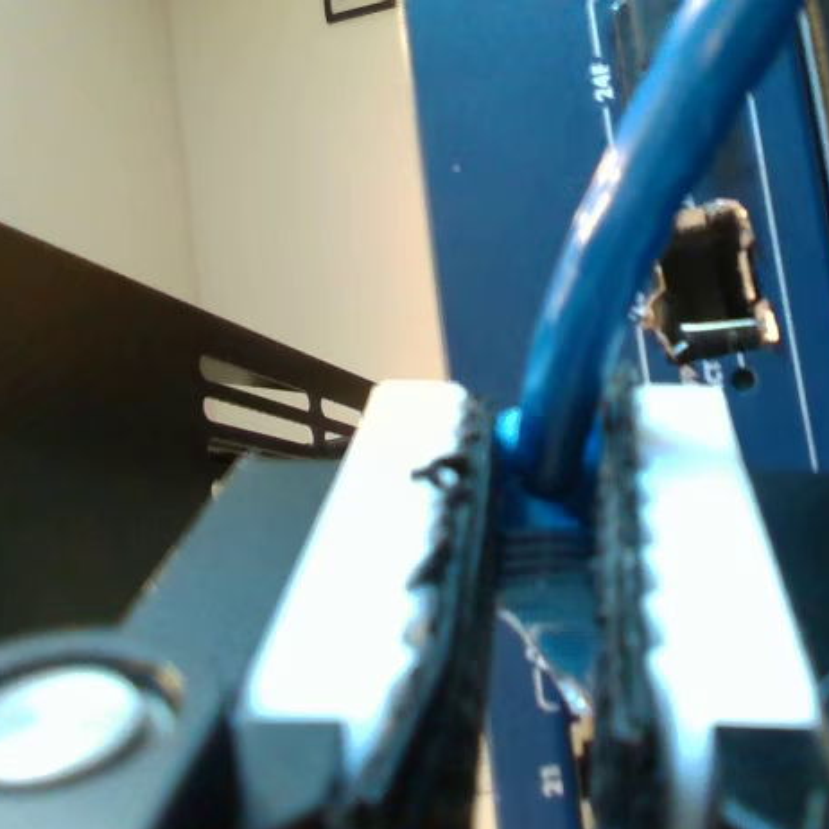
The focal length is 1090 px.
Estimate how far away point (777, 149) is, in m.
0.116
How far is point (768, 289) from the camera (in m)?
0.114
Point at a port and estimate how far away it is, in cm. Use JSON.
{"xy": [709, 313], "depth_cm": 11.5}
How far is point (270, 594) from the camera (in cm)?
7.2
